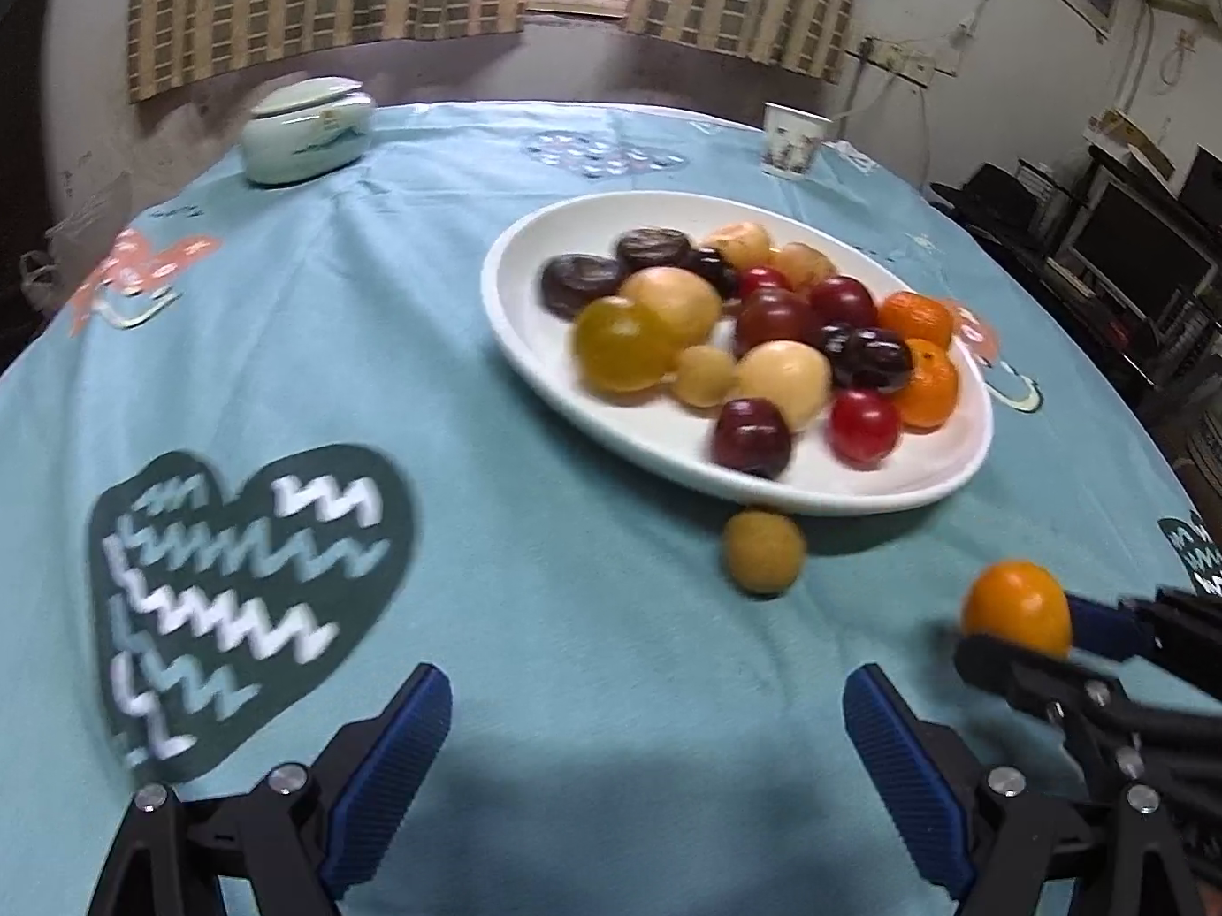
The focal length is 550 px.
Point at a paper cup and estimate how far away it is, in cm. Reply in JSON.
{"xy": [795, 134], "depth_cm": 45.5}
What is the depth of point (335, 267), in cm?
25.6
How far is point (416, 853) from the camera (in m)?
0.111
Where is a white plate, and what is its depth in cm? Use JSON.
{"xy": [520, 250], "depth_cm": 23.7}
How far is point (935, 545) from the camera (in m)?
0.208
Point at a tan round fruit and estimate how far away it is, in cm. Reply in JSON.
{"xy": [766, 550], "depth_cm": 16.7}
